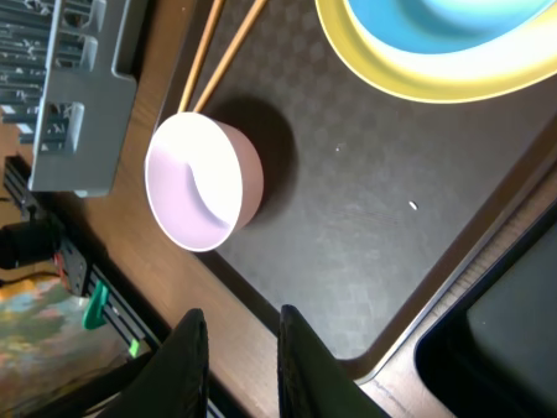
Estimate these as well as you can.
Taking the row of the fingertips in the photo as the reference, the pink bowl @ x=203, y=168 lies above it.
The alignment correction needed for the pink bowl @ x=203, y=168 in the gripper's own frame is 3.2 centimeters left and 7.0 centimeters down.
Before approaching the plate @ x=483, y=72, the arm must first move 14.4 centimeters right and 3.9 centimeters up.
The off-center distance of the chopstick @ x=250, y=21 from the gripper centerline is 1.2 centimeters right.
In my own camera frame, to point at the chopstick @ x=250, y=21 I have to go up.
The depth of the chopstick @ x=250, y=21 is 33.7 centimeters.
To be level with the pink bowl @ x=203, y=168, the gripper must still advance 29.6 centimeters.
